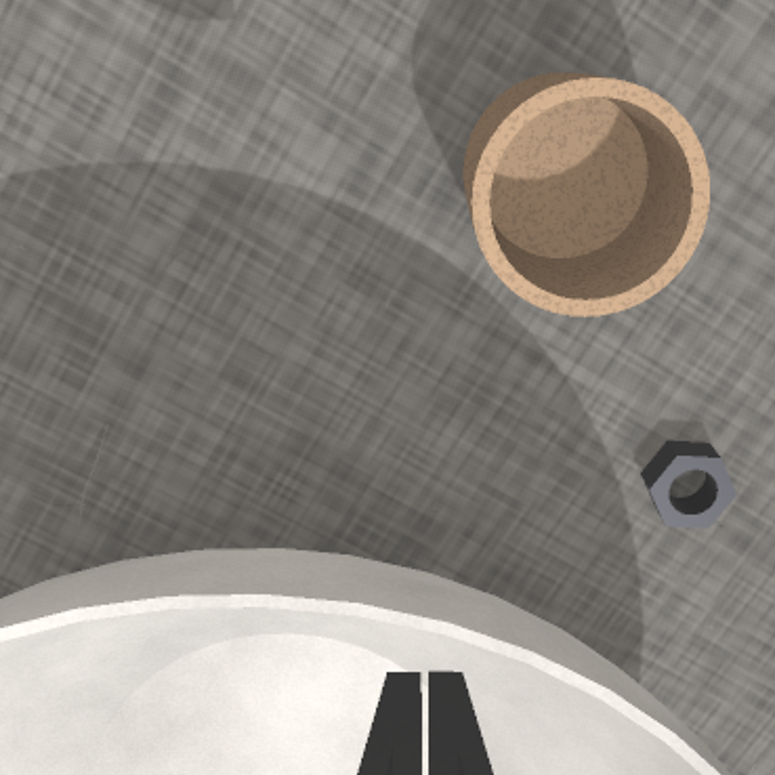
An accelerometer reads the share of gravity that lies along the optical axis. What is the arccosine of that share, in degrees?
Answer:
Roughly 20 degrees
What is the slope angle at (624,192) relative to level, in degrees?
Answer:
Roughly 0 degrees
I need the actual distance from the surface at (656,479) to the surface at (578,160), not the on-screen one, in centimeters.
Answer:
Roughly 8 centimeters
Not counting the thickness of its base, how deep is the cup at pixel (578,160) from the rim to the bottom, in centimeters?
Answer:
Roughly 3 centimeters
